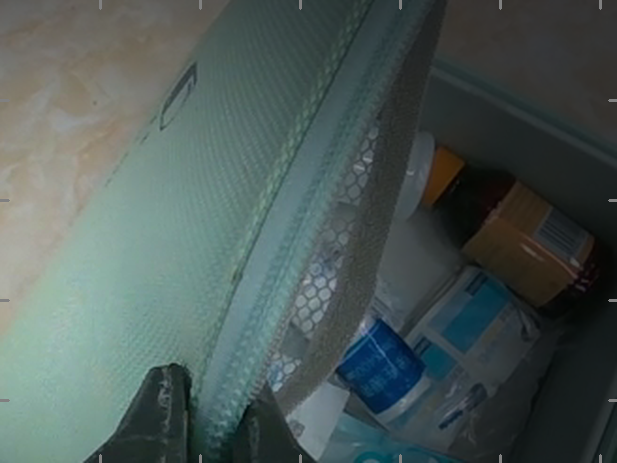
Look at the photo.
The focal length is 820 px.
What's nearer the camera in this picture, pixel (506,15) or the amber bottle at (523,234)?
The amber bottle at (523,234)
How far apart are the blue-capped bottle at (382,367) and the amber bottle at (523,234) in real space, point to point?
9.8 centimeters
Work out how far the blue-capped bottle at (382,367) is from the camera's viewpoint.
36.8 centimeters
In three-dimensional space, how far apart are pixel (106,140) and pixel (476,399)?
23.5 centimeters
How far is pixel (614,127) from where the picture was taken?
49.3 centimeters
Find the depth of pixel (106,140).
44.0 centimeters
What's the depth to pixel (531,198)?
41.2 centimeters
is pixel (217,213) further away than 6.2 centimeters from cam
Yes
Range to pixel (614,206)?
39.8 centimeters
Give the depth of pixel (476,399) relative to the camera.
39.9 centimeters
